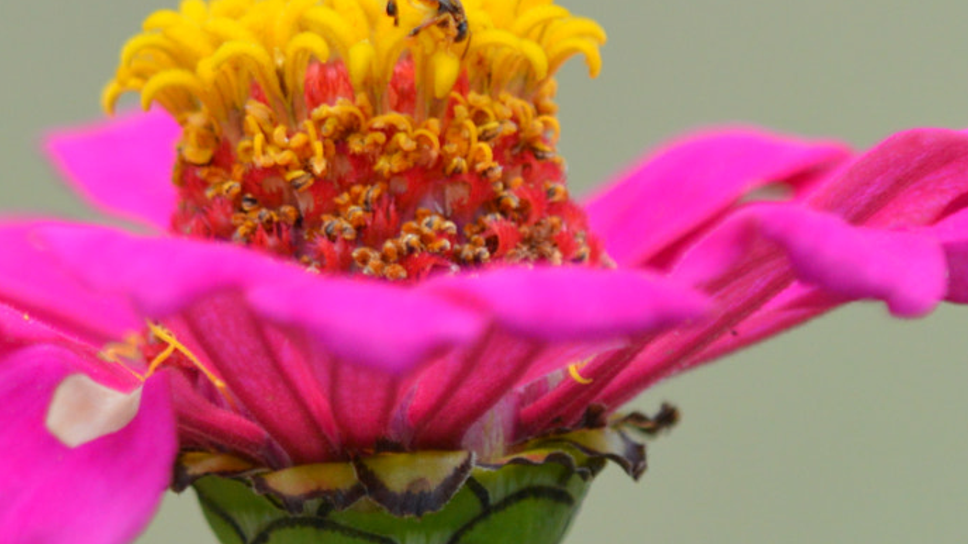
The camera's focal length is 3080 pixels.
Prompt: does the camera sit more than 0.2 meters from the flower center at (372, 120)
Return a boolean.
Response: false

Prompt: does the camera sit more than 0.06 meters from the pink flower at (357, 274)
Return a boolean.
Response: true

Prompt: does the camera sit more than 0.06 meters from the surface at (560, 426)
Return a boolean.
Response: true

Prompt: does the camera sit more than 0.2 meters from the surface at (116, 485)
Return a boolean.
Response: false

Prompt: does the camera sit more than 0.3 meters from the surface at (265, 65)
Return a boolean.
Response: false

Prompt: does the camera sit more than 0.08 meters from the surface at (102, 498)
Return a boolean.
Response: true

